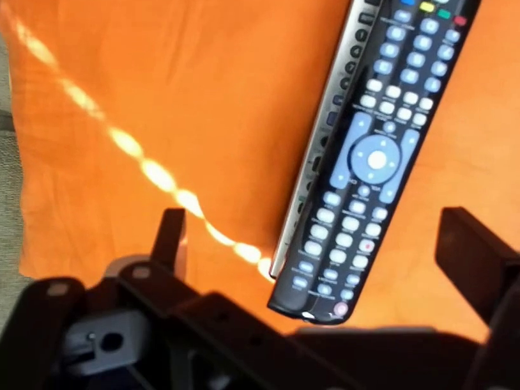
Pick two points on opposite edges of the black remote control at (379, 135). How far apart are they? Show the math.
Real size ≈ 4.4 cm
Edge pixels: (338, 120), (418, 150)
Size in pixels = sqrt((418 - 338)^2 + (150 - 120)^2) = 85 px
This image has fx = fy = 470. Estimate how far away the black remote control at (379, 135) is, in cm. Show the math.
Distance from the camera = focal length * real size / size in pixels = 470 * 4.4 / 85 = 24.3 cm
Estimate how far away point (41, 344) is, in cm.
9.0
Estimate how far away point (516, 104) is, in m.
0.278
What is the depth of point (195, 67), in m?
0.266
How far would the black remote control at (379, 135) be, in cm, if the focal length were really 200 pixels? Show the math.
Distance from the camera = focal length * real size / size in pixels = 200 * 4.4 / 85 = 10.4 cm
